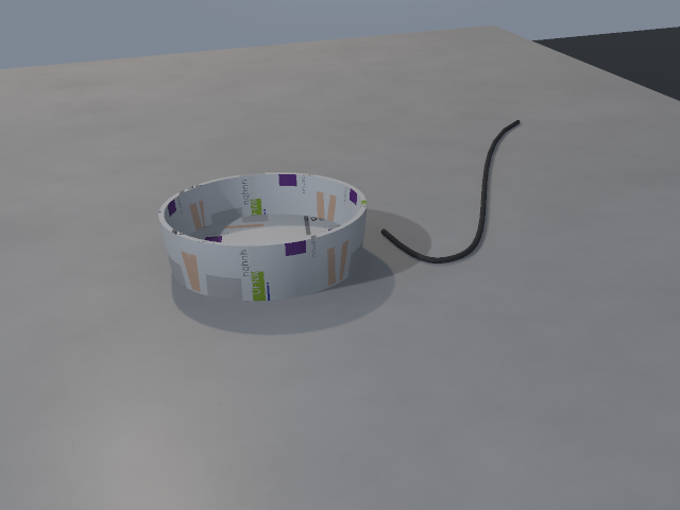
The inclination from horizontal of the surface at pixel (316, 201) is 83 deg.
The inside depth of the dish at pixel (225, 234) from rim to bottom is 22 mm.
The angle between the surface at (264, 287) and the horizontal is 82 deg.
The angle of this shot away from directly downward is 67 deg.
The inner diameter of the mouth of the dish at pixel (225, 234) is 99 mm.
